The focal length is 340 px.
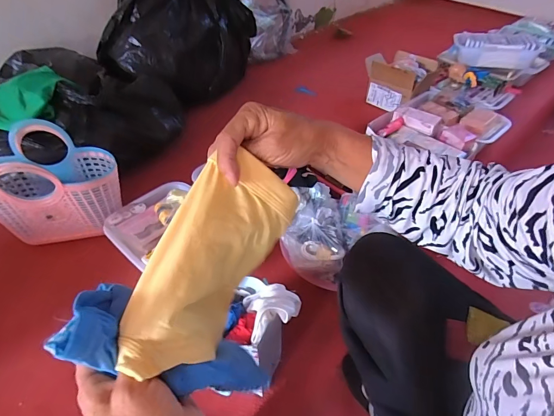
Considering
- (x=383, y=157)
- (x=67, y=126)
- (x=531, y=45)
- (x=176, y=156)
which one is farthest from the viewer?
(x=531, y=45)

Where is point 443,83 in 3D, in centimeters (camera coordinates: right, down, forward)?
(64.9, -48.5, 133.4)

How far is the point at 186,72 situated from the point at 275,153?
975mm

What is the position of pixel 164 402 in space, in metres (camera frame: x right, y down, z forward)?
(-0.078, 0.135, 0.238)

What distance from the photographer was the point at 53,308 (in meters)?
0.657

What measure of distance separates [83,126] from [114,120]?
0.229ft

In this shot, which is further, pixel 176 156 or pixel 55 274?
pixel 176 156

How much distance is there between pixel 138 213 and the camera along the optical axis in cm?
74.0

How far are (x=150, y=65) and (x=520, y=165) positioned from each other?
1.671m

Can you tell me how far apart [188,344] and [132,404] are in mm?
56

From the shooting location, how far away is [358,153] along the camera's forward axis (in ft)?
1.152

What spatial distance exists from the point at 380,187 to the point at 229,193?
6.25 inches

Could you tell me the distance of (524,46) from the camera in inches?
52.71

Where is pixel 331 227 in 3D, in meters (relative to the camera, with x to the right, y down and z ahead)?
(0.104, 0.037, 0.657)

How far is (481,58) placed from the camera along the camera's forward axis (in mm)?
1356

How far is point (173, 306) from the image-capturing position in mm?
266

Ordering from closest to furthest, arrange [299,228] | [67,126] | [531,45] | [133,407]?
1. [133,407]
2. [299,228]
3. [67,126]
4. [531,45]

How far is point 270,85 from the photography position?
4.599 ft

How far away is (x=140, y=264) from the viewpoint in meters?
0.653

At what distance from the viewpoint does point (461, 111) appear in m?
1.144

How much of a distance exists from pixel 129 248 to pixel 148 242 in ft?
0.123

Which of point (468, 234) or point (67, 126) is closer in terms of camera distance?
point (468, 234)

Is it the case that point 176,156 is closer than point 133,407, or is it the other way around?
point 133,407
